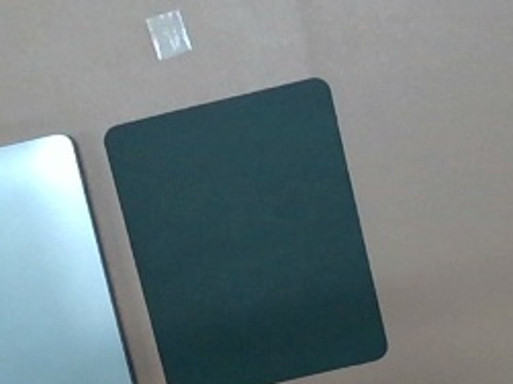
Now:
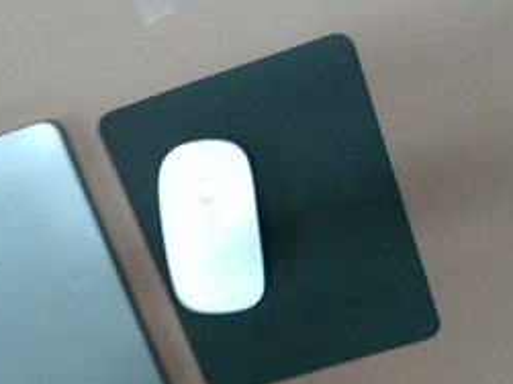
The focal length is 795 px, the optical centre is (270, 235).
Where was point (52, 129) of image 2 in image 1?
[65, 141]
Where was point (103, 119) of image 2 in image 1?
[109, 131]
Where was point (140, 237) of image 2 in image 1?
[129, 248]
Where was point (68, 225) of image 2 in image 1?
[67, 228]
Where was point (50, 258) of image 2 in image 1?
[46, 257]
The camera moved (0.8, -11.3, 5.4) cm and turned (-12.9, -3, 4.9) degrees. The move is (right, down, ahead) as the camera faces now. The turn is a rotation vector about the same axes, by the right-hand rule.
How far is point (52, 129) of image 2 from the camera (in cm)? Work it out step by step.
Match in image 1: (65, 141)
Lens distortion: small
Corrected for the turn = (65, 141) rotated by (12.9, 3, -4.9) degrees = (84, -29)
Parallax in y = -29 - 129 = -158 px
Pixels from centre = -29 - 235 = -264 px
Depth = (focal length × move down - pixels from centre × move ahead) / parallax = (795 × (-11.3) - (-264) × 5.4) / (-158) = (-8983.5 - (-1425.6)) / (-158) = -7557.9 / (-158) = 47.8 cm
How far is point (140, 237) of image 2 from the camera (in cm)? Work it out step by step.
Match in image 1: (129, 248)
Lens distortion: small
Corrected for the turn = (129, 248) rotated by (12.9, 3, -4.9) degrees = (163, 78)
Parallax in y = 78 - 237 = -159 px
Pixels from centre = 78 - 235 = -157 px
Depth = (focal length × move down - pixels from centre × move ahead) / parallax = (795 × (-11.3) - (-157) × 5.4) / (-159) = (-8983.5 - (-847.8)) / (-159) = -8135.7 / (-159) = 51.2 cm
